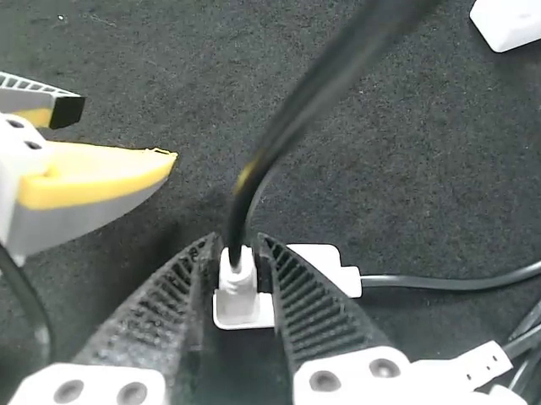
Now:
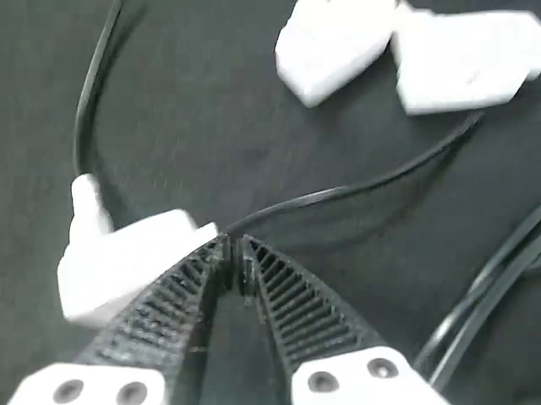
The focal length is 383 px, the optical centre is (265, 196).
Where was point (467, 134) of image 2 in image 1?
out of view
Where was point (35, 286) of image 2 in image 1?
[215, 139]
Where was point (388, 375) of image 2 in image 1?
on the gripper
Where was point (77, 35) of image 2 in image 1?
out of view
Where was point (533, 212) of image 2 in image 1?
out of view
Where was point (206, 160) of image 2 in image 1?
[384, 74]
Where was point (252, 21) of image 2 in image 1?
out of view
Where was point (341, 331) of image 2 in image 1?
on the gripper
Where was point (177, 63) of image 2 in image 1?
out of view
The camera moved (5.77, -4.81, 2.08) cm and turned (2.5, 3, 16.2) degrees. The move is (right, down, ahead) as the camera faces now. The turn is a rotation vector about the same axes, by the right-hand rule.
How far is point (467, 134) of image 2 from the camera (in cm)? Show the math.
Same point in image 1: out of view, so can't triangulate
Estimated depth ~ 16.6 cm
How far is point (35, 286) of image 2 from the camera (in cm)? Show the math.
Same point in image 1: (215, 139)
Lens distortion: small
Corrected for the turn = (215, 139) rotated by (-2.5, -3, -16.2) degrees = (183, 174)
Parallax in x = 183 - 35 = 148 px
Pixels from centre = 183 - 265 = -82 px
Depth = (focal length * move right - pixels from centre * move ahead) / parallax = (383 * 5.77 - (-82) * 2.08) / 148 = (2209.91 - (-170.56)) / 148 = 2380.47 / 148 = 16.1 cm
